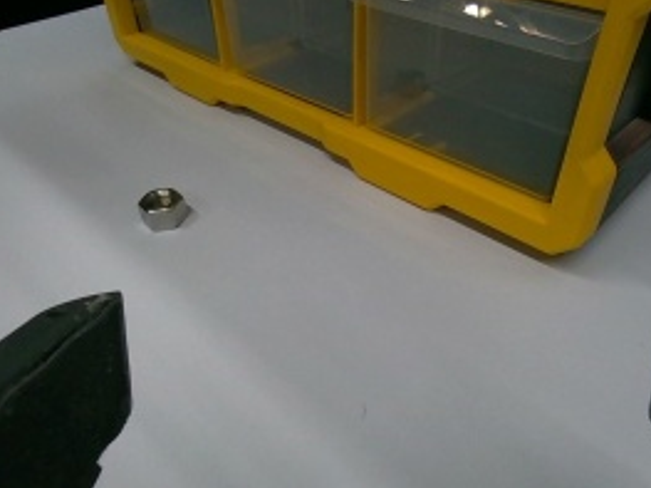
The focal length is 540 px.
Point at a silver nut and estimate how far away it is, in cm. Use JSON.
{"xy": [164, 204], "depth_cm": 28.0}
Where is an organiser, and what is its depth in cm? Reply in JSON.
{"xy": [501, 90], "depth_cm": 23.0}
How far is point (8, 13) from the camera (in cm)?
64.5
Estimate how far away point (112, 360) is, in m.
0.08
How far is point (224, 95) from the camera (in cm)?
36.2
